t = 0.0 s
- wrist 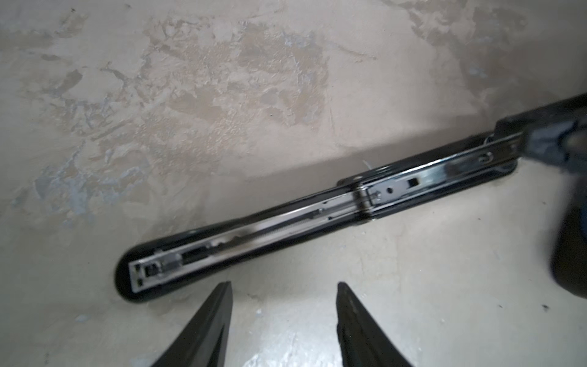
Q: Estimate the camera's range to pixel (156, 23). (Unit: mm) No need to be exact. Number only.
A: 159
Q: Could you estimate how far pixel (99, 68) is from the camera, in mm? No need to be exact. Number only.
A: 148
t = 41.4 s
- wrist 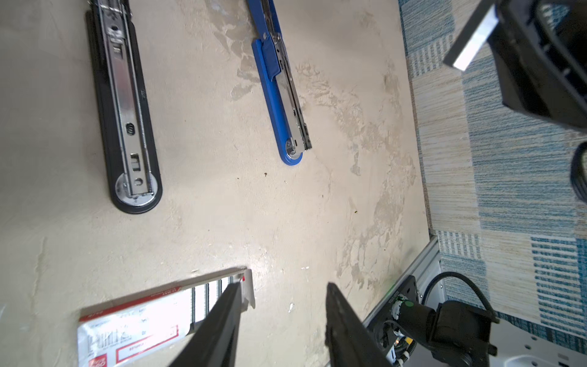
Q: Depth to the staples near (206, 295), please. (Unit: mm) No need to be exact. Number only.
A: 205
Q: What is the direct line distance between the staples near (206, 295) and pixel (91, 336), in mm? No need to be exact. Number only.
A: 85
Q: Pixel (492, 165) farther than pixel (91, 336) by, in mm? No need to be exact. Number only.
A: 361
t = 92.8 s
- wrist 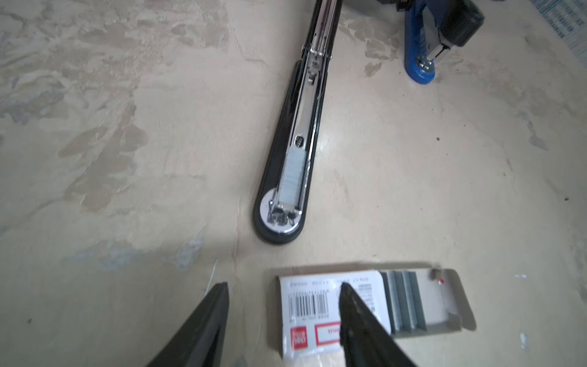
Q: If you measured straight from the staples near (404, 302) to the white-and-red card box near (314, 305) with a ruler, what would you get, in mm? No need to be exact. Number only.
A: 71
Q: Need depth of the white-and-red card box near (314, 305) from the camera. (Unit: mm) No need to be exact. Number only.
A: 125
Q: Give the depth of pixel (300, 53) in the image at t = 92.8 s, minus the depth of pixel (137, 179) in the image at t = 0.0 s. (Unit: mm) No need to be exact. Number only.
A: 74
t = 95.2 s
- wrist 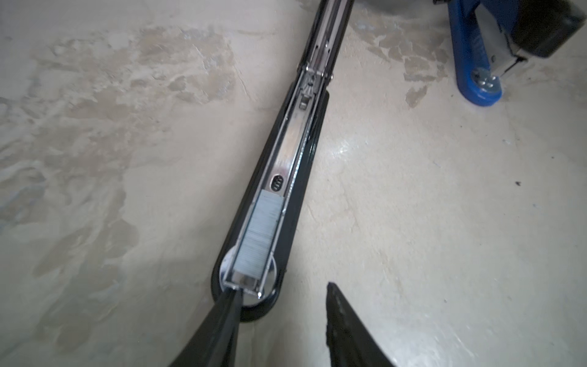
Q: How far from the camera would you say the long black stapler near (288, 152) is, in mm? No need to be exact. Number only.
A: 123
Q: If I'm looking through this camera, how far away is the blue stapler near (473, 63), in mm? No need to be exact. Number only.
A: 195
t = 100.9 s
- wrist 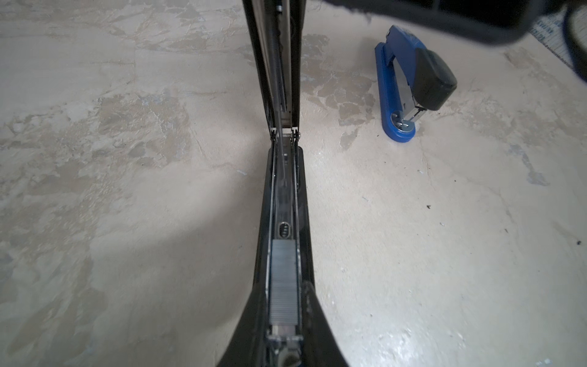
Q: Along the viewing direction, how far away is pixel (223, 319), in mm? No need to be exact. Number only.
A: 140
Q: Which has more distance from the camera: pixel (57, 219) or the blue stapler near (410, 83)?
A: blue stapler near (410, 83)
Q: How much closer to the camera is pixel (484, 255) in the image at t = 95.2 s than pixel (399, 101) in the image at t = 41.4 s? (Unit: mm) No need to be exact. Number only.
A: 381
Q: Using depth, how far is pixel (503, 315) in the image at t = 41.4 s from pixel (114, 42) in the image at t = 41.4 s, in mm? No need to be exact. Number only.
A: 916
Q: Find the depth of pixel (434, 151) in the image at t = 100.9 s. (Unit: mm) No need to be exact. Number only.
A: 237
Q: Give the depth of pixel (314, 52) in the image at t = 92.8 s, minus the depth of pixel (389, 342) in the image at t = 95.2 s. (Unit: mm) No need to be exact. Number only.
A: 80
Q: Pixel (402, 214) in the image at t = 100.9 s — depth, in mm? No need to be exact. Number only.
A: 196
